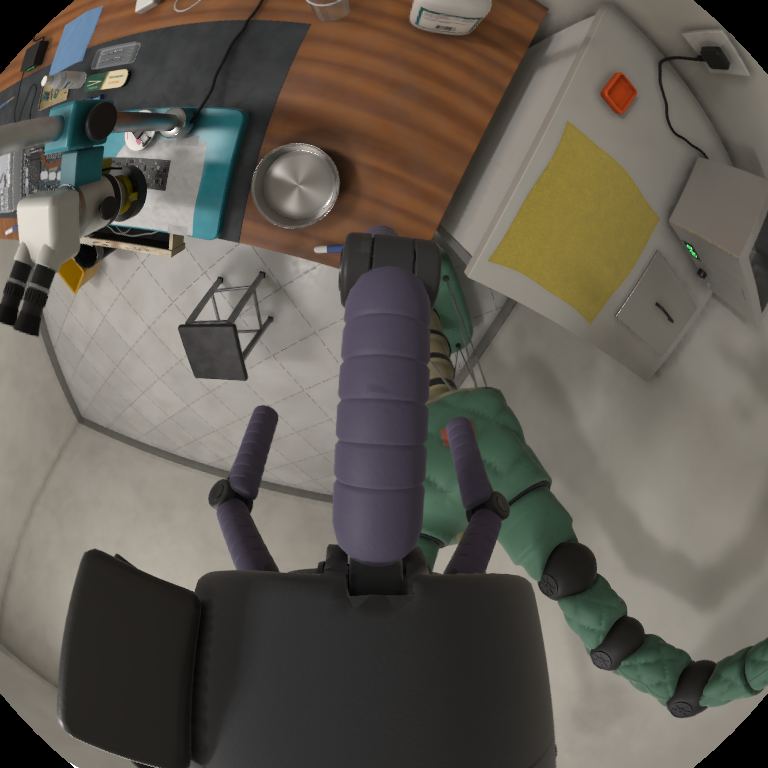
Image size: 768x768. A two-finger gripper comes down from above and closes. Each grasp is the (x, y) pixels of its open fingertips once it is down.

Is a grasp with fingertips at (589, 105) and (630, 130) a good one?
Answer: No

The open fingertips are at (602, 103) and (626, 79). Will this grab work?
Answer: Yes

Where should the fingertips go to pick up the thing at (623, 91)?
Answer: [[602, 76], [629, 109]]

